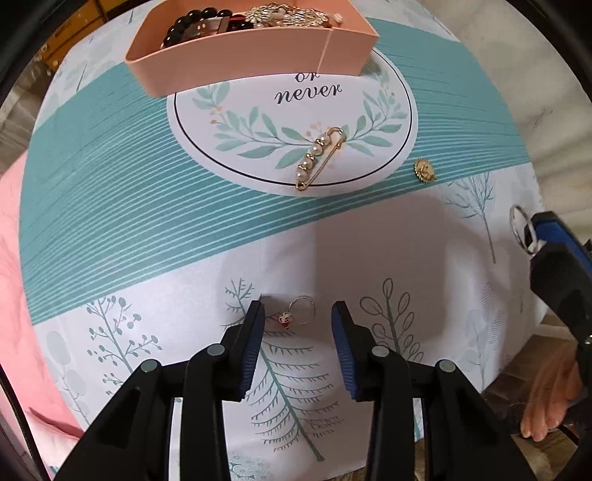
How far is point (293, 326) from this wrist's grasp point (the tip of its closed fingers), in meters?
0.010

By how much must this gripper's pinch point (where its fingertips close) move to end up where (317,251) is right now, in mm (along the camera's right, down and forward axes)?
(14, -35, 4)

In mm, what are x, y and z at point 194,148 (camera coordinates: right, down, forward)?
(-66, -67, 127)

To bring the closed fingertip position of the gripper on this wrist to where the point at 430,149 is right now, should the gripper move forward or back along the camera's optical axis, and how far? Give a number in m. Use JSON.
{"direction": "forward", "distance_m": 0.019}

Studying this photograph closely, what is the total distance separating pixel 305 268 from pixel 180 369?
0.287ft

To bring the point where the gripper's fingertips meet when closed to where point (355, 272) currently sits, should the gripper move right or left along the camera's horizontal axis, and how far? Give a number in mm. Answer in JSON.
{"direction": "right", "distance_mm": 37}

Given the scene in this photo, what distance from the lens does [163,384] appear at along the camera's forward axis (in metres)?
0.063

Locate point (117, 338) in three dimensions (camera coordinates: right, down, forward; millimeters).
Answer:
(-126, 62, 116)

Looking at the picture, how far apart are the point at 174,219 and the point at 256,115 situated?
0.087 meters

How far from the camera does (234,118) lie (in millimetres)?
131

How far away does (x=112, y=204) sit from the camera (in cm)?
11.9

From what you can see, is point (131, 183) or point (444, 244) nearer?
point (131, 183)

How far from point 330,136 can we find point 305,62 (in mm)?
66

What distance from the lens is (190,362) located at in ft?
0.223

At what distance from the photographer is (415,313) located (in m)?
0.141

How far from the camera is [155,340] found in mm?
120

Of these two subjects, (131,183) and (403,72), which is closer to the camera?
(131,183)

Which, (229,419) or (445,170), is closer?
(229,419)

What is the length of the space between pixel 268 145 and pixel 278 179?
2.5 cm

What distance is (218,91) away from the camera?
13.0 cm

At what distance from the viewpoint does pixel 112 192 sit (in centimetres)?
11.9

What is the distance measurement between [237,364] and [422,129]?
0.207 m

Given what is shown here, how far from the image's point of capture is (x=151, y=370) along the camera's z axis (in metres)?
0.063

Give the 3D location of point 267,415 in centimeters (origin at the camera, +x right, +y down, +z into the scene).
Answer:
(-1.9, 11.3, 12.6)

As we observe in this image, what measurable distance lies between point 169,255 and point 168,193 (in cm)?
3.9
